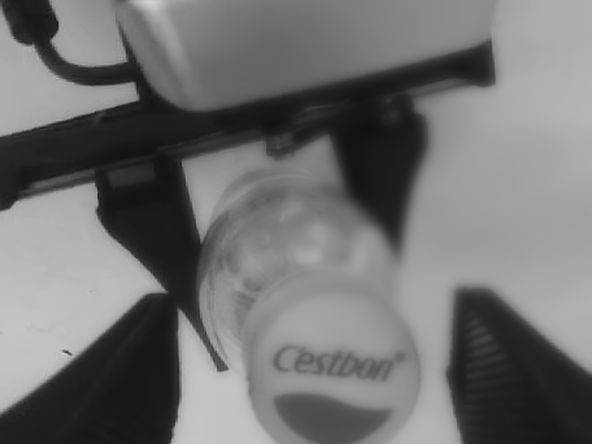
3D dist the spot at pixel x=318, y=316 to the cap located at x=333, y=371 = 9 millimeters.
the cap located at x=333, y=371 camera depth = 101 millimeters.
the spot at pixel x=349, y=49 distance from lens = 105 millimeters.
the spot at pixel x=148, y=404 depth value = 101 millimeters.
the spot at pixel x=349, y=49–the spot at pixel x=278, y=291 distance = 43 millimeters.
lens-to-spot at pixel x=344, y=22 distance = 102 millimeters.
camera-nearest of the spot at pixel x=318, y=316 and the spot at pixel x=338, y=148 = The spot at pixel x=318, y=316.
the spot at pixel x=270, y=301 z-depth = 108 millimeters.
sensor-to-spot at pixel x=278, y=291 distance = 110 millimeters.
